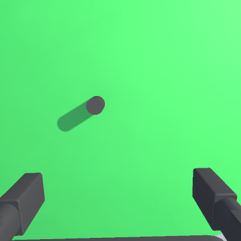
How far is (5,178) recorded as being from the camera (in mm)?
276

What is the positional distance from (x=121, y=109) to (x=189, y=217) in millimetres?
172

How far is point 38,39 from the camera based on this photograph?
246mm

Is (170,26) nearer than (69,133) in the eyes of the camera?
Yes

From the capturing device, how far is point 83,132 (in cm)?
26.6

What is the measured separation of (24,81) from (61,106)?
5.2cm

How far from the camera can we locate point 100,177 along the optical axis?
0.28m

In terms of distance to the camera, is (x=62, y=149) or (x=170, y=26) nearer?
(x=170, y=26)

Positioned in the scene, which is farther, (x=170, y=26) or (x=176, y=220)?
(x=176, y=220)

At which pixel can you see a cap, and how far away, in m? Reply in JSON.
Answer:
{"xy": [95, 104], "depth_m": 0.233}

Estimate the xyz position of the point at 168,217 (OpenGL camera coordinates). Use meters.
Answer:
(0.064, -0.130, -0.289)

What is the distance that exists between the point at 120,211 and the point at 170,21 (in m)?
0.24

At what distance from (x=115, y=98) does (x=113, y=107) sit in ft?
0.04

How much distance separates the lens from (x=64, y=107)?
0.26 metres

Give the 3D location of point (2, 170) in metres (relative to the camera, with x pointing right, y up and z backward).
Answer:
(-0.151, -0.064, -0.274)

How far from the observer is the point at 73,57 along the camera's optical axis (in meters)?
0.25

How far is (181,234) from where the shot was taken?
0.29 meters

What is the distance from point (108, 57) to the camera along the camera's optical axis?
25.0 cm
